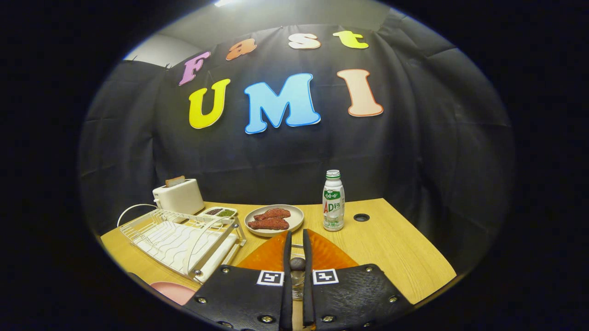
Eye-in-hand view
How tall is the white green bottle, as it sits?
0.192 m
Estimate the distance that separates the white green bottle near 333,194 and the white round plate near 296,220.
0.179 m
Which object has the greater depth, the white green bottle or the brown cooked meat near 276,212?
The brown cooked meat
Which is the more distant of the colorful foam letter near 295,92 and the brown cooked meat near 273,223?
The colorful foam letter
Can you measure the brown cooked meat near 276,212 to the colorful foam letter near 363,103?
0.631 m
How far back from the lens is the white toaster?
0.494 m
